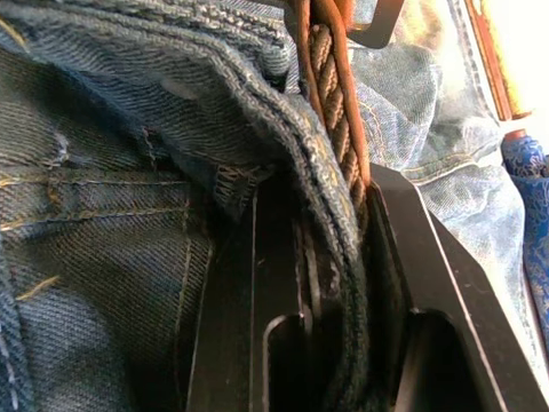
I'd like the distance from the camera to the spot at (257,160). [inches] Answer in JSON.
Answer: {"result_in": 3.4}
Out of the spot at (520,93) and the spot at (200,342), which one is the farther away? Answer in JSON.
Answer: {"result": "spot at (520,93)"}
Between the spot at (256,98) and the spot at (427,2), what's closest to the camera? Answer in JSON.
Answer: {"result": "spot at (256,98)"}
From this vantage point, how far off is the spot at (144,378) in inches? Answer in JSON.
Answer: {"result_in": 3.1}
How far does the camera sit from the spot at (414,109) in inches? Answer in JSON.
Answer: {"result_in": 9.2}
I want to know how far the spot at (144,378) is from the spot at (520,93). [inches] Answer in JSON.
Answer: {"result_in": 21.4}
